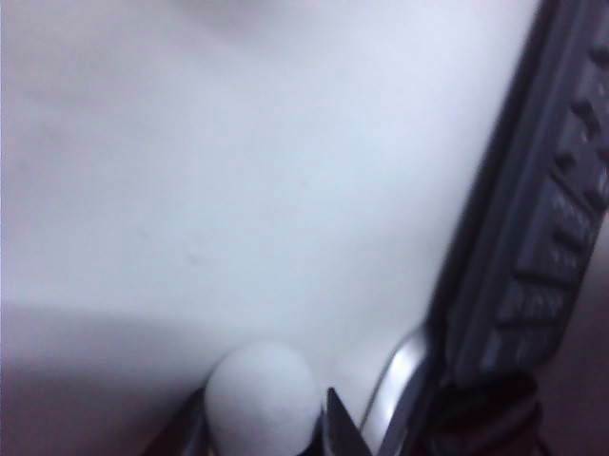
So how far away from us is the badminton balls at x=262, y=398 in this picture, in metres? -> It's about 0.092 metres away.
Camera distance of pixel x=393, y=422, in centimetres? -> It's 16.2 centimetres away.
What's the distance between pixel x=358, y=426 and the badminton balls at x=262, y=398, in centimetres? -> Around 8.4 centimetres, point to point.
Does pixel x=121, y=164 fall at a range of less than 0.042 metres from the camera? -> No
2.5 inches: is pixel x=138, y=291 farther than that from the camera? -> Yes
